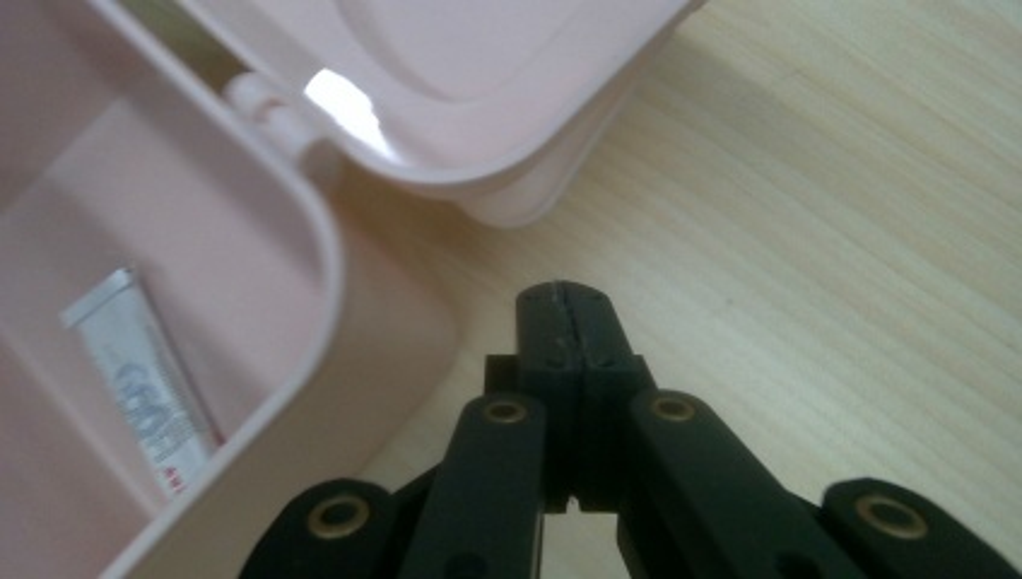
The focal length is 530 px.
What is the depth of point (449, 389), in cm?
21.2
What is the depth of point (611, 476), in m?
0.079
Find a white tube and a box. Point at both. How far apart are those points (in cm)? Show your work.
White tube: at (145, 387), depth: about 22.3 cm
Box: at (300, 242), depth: about 22.8 cm
Gap in the image plane: about 9.0 cm
Depth gap = 22.8 - 22.3 = 0.5 cm
Straight-line distance = sqrt(gap in the image plane^2 + depth gap^2) = sqrt(9.0^2 + 0.5^2) = 9.0 cm
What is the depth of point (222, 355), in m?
0.223
